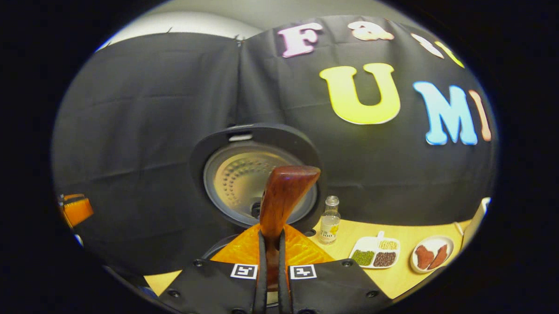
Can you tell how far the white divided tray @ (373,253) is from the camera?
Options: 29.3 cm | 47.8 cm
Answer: 29.3 cm
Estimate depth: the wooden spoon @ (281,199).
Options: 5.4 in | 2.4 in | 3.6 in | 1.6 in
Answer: 3.6 in
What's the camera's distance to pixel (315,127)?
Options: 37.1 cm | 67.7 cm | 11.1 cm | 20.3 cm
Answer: 67.7 cm
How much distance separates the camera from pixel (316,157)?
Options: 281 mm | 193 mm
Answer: 193 mm
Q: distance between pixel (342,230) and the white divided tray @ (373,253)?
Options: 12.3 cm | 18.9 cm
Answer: 18.9 cm
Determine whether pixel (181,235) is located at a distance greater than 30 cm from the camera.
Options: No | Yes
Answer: Yes
